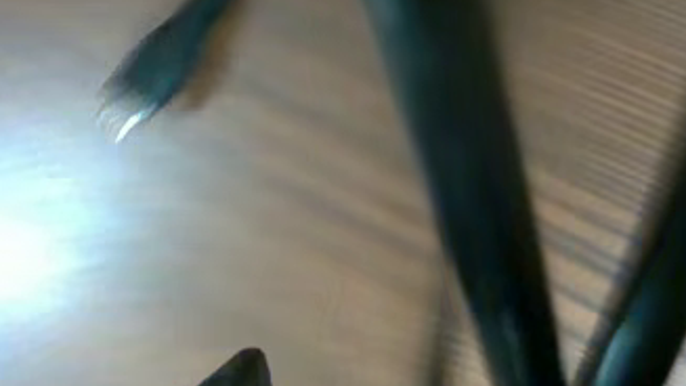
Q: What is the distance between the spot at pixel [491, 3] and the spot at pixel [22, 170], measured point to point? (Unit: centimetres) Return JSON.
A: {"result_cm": 17.0}
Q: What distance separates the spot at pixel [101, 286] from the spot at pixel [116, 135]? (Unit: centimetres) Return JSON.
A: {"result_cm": 5.1}
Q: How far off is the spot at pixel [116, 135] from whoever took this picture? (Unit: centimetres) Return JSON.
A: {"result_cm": 23.1}
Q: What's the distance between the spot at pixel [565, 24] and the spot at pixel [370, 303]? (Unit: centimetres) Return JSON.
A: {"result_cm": 9.6}
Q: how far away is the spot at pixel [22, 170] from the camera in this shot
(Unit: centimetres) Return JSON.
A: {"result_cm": 24.8}
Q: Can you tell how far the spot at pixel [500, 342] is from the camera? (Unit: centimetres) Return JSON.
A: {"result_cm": 18.7}
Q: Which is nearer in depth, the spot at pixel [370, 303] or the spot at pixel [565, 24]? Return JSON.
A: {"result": "spot at pixel [565, 24]"}
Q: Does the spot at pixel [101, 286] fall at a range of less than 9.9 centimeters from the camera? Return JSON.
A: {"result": false}
